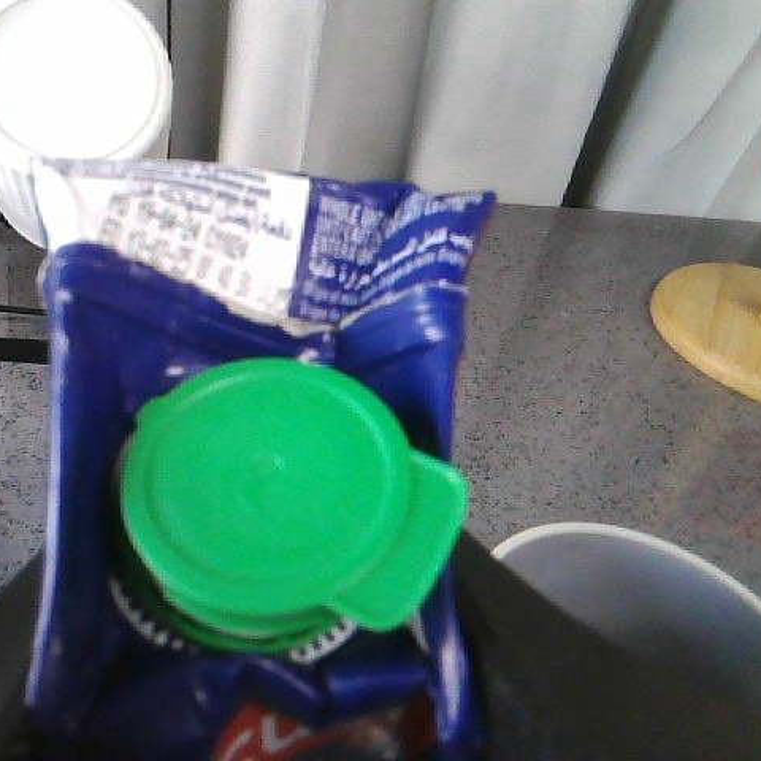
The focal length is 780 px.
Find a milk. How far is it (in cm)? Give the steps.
Position in the image: (257, 395)
Opposite edges: (53, 457), (440, 465)
Size in pixels = sqrt((440 - 53)**2 + (465 - 457)**2) = 387 px
Real size ~ 3.8 cm
Distance from the camera = focal length * real size / size in pixels = 780 * 3.8 / 387 = 7.7 cm
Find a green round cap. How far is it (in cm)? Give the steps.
Position in the image: (271, 493)
Opposite edges: (119, 505), (466, 505)
Size in pixels = 466 - 119 = 347 px
Real size ~ 3.4 cm
Distance from the camera = focal length * real size / size in pixels = 780 * 3.4 / 347 = 7.6 cm
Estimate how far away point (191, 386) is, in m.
0.081
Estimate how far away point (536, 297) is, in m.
0.468
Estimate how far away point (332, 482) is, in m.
0.077
